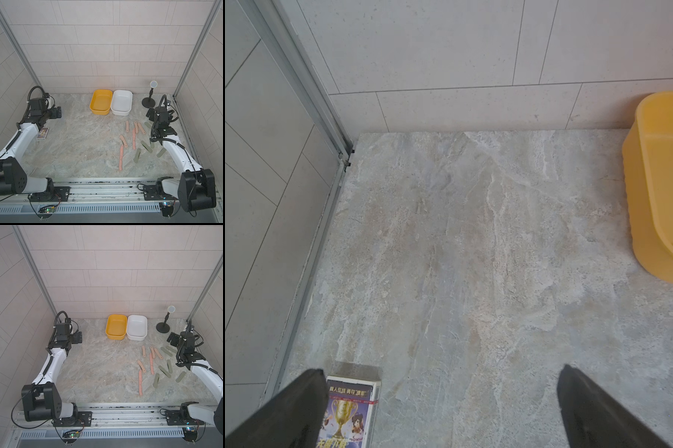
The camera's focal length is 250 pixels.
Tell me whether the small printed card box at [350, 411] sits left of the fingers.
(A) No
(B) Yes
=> (B)
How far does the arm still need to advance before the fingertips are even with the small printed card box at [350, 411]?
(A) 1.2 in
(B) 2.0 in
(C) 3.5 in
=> (C)
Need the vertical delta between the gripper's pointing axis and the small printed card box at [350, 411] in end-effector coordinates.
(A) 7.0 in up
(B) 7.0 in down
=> (B)
